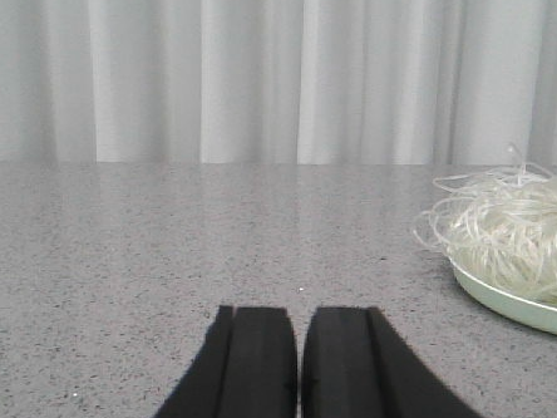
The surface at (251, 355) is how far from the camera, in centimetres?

10 cm

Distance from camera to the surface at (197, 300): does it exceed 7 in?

Yes

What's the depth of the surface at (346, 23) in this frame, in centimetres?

77 cm

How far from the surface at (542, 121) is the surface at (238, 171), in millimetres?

411 mm

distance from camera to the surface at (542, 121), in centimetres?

81 cm

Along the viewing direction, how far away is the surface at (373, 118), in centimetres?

81 cm

